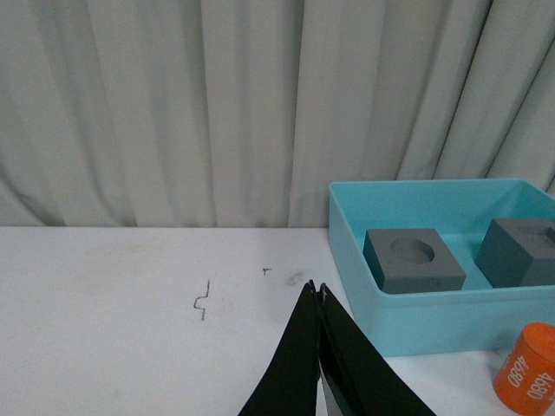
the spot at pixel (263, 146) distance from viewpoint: 502 mm
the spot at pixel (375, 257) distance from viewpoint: 407 mm
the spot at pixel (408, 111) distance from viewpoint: 489 mm
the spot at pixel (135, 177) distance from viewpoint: 523 mm
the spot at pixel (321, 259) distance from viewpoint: 525 mm
